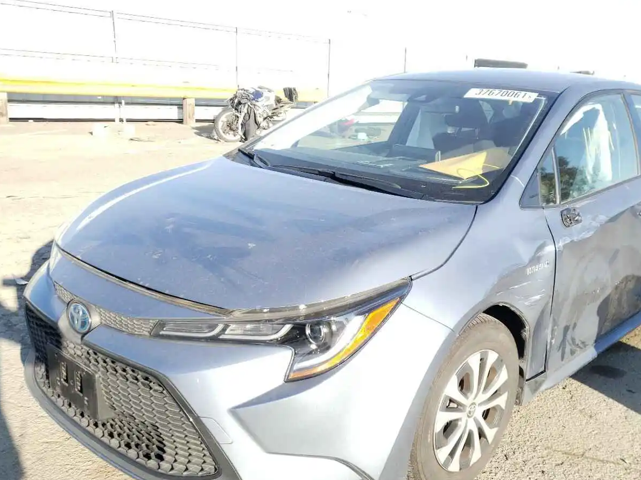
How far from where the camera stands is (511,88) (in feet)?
10.9

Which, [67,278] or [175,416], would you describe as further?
[67,278]

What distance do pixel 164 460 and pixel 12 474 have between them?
0.87 m

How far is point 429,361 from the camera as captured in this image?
2.11 m

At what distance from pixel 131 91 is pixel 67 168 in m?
6.83

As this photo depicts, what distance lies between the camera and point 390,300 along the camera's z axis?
2.07 metres

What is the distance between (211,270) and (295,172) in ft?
3.53

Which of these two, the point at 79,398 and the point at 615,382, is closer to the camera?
the point at 79,398

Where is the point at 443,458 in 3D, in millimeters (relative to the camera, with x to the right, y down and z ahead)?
(465, 823, 2357)

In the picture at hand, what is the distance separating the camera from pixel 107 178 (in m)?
8.30

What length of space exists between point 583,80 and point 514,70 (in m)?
0.45

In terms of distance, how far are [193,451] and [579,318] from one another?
1.87 meters

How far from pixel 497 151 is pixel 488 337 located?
0.97 m

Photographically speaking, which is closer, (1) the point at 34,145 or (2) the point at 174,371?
(2) the point at 174,371

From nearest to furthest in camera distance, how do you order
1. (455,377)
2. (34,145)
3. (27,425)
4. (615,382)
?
(455,377), (27,425), (615,382), (34,145)

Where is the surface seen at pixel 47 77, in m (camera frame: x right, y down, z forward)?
(-6.02, -3.60, 14.41)

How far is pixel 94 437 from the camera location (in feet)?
7.50

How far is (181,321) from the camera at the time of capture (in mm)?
2028

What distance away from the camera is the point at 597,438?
9.59ft

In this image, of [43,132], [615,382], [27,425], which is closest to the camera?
[27,425]

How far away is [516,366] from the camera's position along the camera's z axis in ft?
8.56

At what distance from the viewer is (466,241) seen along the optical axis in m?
2.36

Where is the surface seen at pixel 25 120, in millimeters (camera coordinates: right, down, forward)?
(-6783, -2744, 15001)
